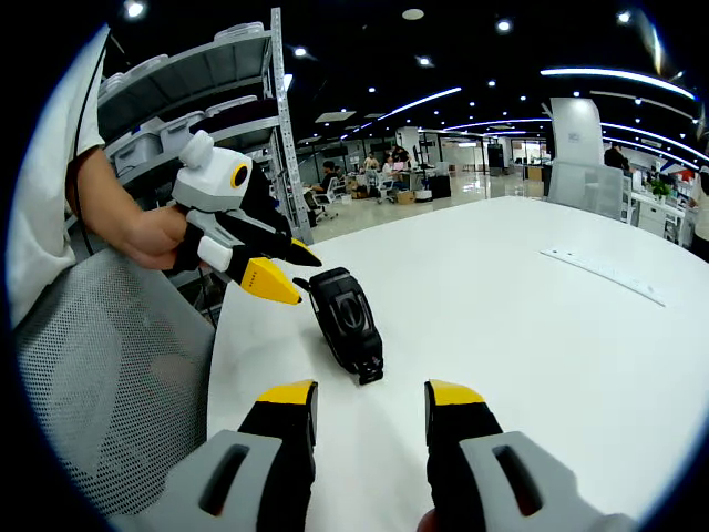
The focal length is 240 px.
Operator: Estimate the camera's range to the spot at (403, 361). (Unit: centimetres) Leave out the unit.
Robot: 21.5
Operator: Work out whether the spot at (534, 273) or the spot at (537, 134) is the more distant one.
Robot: spot at (537, 134)
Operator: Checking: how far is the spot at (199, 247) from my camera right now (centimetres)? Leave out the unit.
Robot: 15.9
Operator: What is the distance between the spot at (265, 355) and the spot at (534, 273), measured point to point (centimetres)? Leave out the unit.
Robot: 40.8
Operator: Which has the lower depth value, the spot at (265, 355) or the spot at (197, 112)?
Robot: spot at (265, 355)
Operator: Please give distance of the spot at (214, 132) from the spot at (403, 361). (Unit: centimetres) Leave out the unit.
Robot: 106.3
